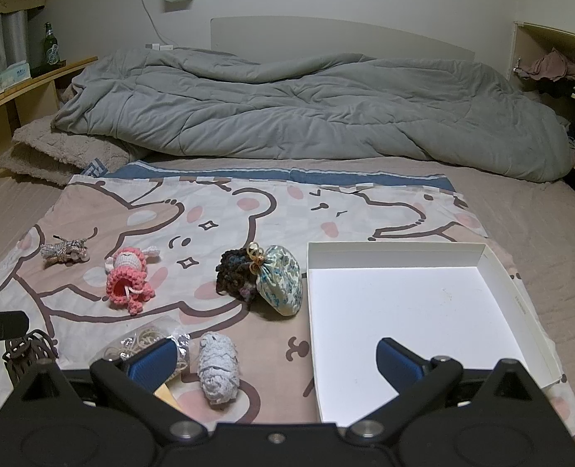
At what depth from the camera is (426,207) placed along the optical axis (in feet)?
2.025

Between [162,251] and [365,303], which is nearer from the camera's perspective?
[365,303]

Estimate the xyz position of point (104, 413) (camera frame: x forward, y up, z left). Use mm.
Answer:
(50, -38, 40)

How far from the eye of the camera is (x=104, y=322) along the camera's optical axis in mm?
375

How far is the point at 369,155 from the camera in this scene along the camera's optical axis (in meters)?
0.846

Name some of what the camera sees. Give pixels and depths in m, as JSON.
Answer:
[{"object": "white box", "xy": [418, 304], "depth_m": 0.415}]

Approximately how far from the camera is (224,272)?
0.422 meters

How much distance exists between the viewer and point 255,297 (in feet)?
1.402

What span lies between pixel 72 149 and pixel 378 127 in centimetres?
87.2

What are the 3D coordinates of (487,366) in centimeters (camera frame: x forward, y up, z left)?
(32.1, -17.0, -27.1)

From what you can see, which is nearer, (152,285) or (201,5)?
(152,285)

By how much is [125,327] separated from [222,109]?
67.7 cm

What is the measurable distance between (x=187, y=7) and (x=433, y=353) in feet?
4.756

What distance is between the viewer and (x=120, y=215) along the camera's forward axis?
59.5cm

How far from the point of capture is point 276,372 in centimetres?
33.3

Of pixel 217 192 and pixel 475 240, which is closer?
pixel 475 240

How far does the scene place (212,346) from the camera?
12.30 inches

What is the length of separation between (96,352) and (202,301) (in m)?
0.167
